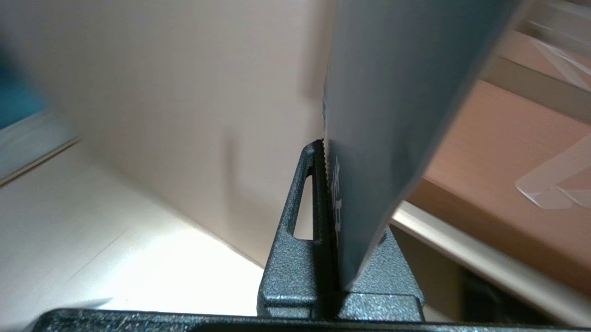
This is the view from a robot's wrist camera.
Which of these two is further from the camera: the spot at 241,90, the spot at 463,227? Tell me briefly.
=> That's the spot at 463,227.
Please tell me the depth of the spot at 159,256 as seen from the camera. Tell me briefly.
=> Its depth is about 92.6cm.
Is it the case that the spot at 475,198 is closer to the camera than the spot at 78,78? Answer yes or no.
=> yes
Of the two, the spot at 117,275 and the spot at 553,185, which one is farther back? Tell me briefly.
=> I think the spot at 117,275.
